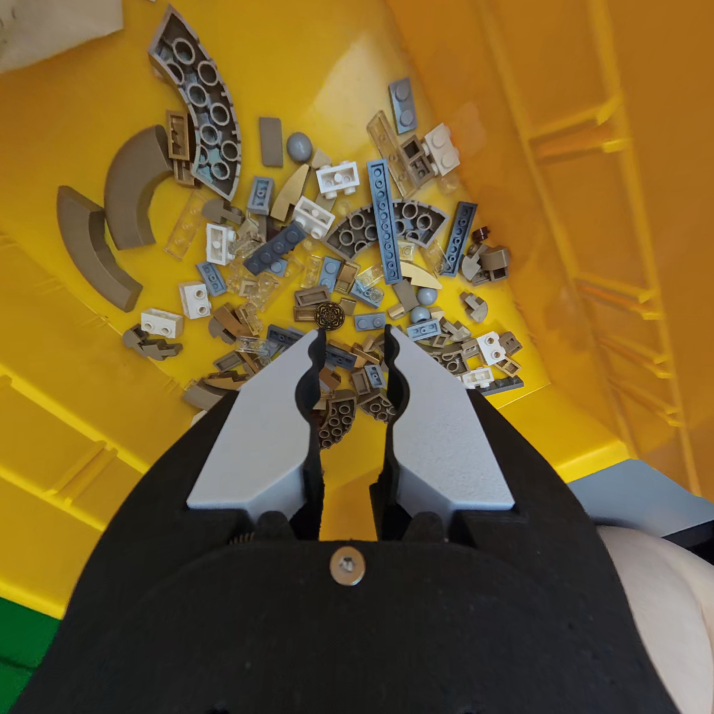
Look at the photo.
Seen from the camera, the long grey plate near (384, 220) lies at a depth of 12.6cm.
The distance from the long grey plate near (384, 220) to the yellow bin near (386, 57) is 5.5cm.
Along the camera's viewing axis, the yellow bin near (386, 57) is 11.1cm out.
The distance of the spot at (548, 426) from the spot at (701, 473) is about 6.0cm.
The camera is separated from the spot at (701, 473) by 10.8cm.
